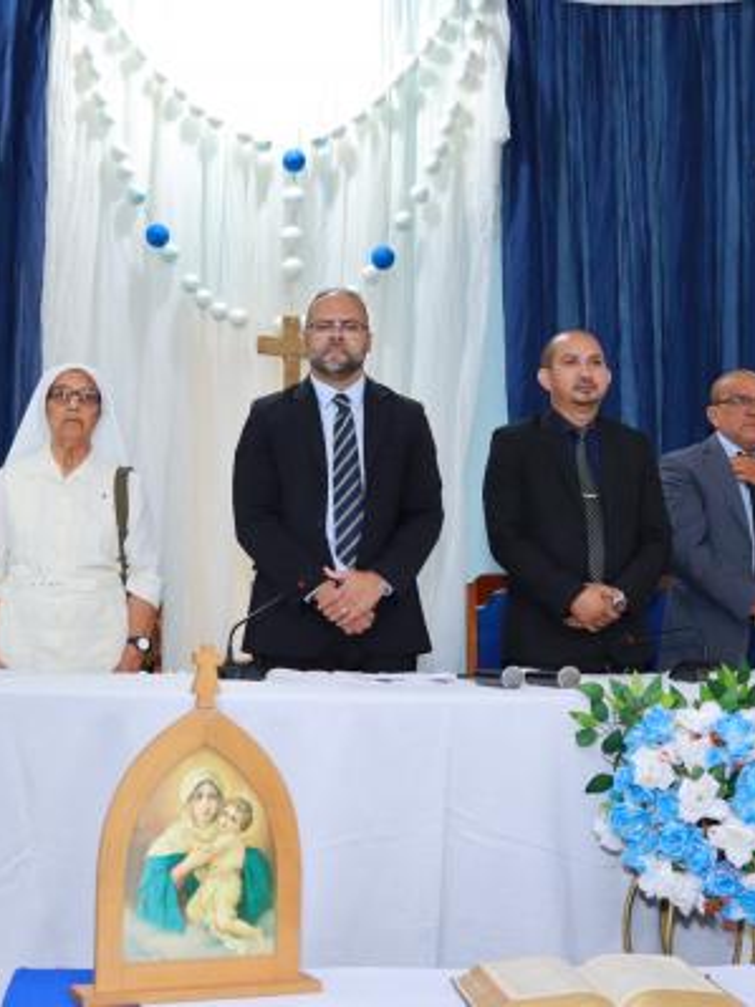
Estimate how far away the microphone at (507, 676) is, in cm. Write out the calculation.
Edge pixels: (473, 677), (540, 677)
Actual size across the line of sight ~ 11.6 cm
Size in the image = 540 - 473 = 67 px
Focal length ~ 1420 px
Distance = focal length * actual size / size in the image = 1420 * 11.6 / 67 = 245.9 cm
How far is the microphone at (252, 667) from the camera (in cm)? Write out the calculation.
Edge pixels: (295, 591), (218, 678)
Actual size across the line of sight ~ 21.0 cm
Size in the image = sqrt((295 - 218)**2 + (678 - 591)**2) = 116 px
Distance = focal length * actual size / size in the image = 1420 * 21.0 / 116 = 257.1 cm
